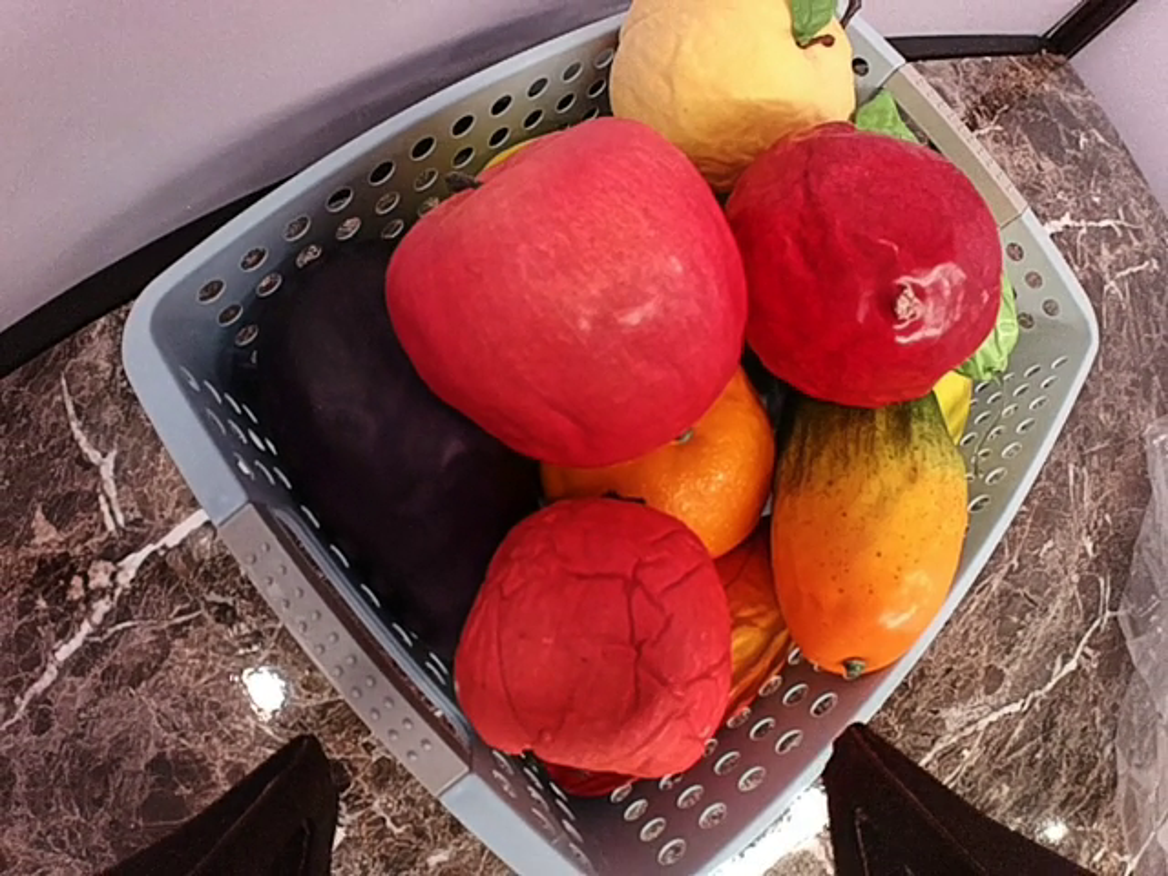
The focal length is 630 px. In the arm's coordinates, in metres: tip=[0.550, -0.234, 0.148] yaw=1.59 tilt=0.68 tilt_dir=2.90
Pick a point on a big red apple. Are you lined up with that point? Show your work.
Big red apple: pixel (568, 294)
Where the gripper would land if it went straight down: (560, 742)
Error right in the picture ≈ -0.003 m
Error up in the picture ≈ 0.078 m
Picture right, in the arm's axes = (cos(yaw), sin(yaw)) = (cos(1.59), sin(1.59)) = (-0.019, 1.000)
Picture up, in the arm's axes = (-sin(yaw), cos(yaw)) = (-1.000, -0.019)
Move = error right × picture right + error up × picture up = -0.003 × (-0.019, 1.000) + 0.078 × (-1.000, -0.019) = (-0.078, -0.004) m
Target = tip + move = (0.550, -0.234) + (-0.078, -0.004) = (0.472, -0.238) m
Length of the move = √((-0.078)² + (-0.004)²) = 0.078 m
Lined up (within 0.02 m)? 0.078 ≥ 0.02, so no
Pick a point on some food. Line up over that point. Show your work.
Food: pixel (603, 630)
Where the gripper would land if it went straight down: (560, 742)
Error right in the picture ≈ 0.007 m
Error up in the picture ≈ 0.023 m
Picture right, in the arm's axes = (cos(yaw), sin(yaw)) = (cos(1.59), sin(1.59)) = (-0.019, 1.000)
Picture up, in the arm's axes = (-sin(yaw), cos(yaw)) = (-1.000, -0.019)
Move = error right × picture right + error up × picture up = 0.007 × (-0.019, 1.000) + 0.023 × (-1.000, -0.019) = (-0.023, 0.007) m
Target = tip + move = (0.550, -0.234) + (-0.023, 0.007) = (0.527, -0.227) m
Length of the move = √((-0.023)² + 0.007²) = 0.024 m
Lined up to begin with (within 0.02 m)? 0.024 ≥ 0.02, so no
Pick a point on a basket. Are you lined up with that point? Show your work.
Basket: pixel (331, 630)
Where the gripper would land if it went straight down: (560, 742)
Error right in the picture ≈ -0.049 m
Error up in the picture ≈ 0.021 m
Picture right, in the arm's axes = (cos(yaw), sin(yaw)) = (cos(1.59), sin(1.59)) = (-0.019, 1.000)
Picture up, in the arm's axes = (-sin(yaw), cos(yaw)) = (-1.000, -0.019)
Move = error right × picture right + error up × picture up = -0.049 × (-0.019, 1.000) + 0.021 × (-1.000, -0.019) = (-0.020, -0.049) m
Target = tip + move = (0.550, -0.234) + (-0.020, -0.049) = (0.530, -0.283) m
Length of the move = √((-0.020)² + (-0.049)²) = 0.053 m
Lined up (within 0.02 m)? 0.053 ≥ 0.02, so no
